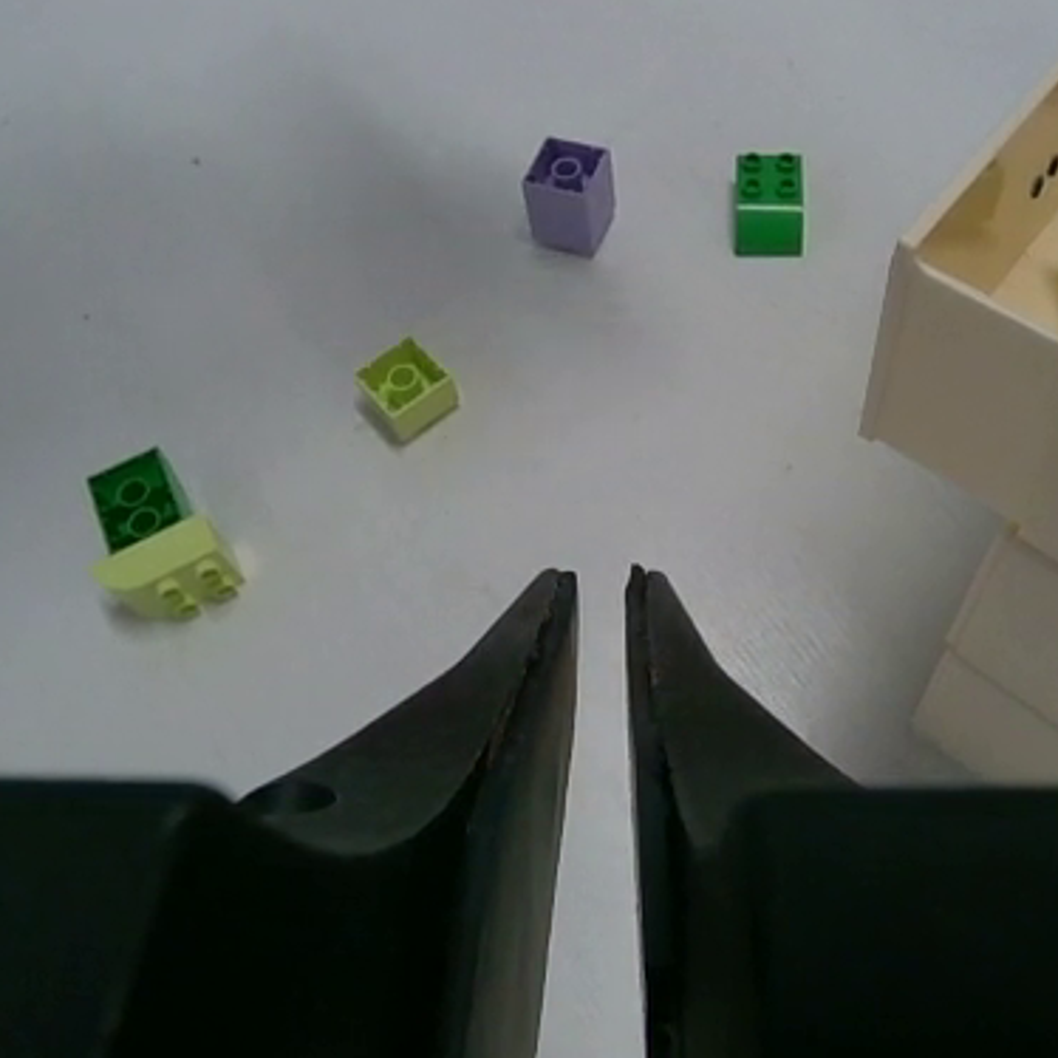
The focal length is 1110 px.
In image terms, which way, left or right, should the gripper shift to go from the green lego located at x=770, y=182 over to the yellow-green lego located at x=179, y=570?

left

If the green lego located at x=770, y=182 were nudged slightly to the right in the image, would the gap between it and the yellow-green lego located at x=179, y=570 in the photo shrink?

no

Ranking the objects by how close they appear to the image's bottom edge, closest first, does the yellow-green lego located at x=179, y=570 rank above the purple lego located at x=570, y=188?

yes

